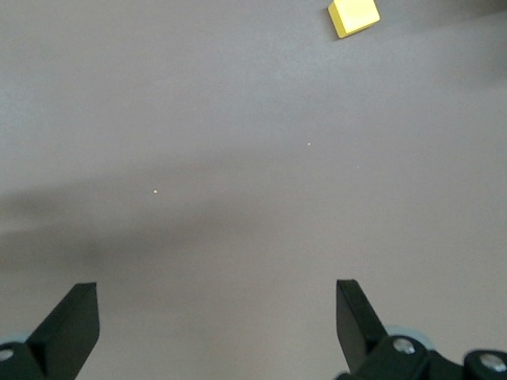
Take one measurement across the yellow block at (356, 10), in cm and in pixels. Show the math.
Real size ≈ 6.3 cm
Edge pixels: (331, 21), (374, 3)
Size in pixels = √((374 − 331)² + (21 − 3)²) = 47 px
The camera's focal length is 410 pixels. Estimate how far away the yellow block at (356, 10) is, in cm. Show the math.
Depth = focal length × real size / size in pixels = 410 × 6.3 / 47 = 55.0 cm
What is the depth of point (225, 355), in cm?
65.3
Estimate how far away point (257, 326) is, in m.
0.646
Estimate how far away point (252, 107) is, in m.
0.609
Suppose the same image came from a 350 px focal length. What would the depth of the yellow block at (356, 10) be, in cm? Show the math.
Depth = focal length × real size / size in pixels = 350 × 6.3 / 47 = 46.9 cm
